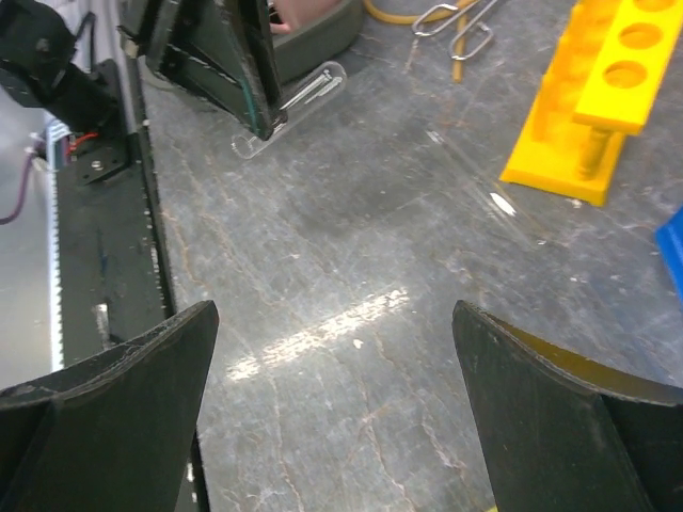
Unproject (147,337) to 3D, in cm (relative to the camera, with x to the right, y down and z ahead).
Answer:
(-5.0, 2.1, 10.9)

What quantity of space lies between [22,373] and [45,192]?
222 mm

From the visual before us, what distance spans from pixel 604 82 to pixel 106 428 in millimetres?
307

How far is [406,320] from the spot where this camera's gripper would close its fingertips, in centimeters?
18.8

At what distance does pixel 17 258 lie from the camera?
473mm

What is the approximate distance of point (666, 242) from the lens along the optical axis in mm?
286

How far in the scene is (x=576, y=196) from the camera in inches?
12.71

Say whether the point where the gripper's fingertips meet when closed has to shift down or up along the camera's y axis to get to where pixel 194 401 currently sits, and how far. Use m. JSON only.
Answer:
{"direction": "down", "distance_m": 0.023}

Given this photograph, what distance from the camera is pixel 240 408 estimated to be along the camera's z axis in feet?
1.108

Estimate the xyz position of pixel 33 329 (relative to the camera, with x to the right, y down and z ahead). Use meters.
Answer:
(-0.316, 0.075, 0.426)

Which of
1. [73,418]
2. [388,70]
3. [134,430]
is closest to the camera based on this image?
[73,418]

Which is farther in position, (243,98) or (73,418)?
(243,98)

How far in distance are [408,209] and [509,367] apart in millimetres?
270

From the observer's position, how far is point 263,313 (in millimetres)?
364

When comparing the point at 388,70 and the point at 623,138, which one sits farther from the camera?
the point at 388,70

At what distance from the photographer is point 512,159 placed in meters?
0.338

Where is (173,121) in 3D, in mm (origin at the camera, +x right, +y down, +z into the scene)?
(-197, -161, 492)

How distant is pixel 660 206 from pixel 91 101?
575 millimetres

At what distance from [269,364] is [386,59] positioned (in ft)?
1.074

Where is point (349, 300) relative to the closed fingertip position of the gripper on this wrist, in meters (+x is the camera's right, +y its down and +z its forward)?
(0.010, 0.015, 0.198)

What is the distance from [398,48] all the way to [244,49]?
238mm

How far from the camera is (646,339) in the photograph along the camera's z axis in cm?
27.7

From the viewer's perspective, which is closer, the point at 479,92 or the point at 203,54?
the point at 203,54

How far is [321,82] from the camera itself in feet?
1.454

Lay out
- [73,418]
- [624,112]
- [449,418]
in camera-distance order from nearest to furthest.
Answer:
[73,418] → [624,112] → [449,418]

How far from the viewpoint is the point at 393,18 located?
44.8 cm

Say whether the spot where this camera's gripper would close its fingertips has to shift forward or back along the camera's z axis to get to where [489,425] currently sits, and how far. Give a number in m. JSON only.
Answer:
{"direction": "back", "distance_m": 0.033}
